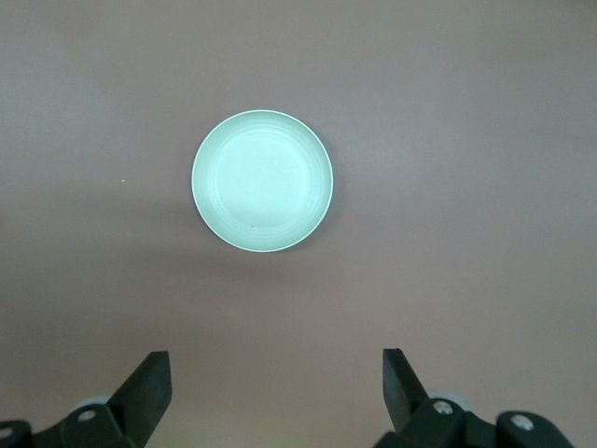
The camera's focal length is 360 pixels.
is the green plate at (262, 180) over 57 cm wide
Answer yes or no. no
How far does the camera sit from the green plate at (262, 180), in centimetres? around 59 cm
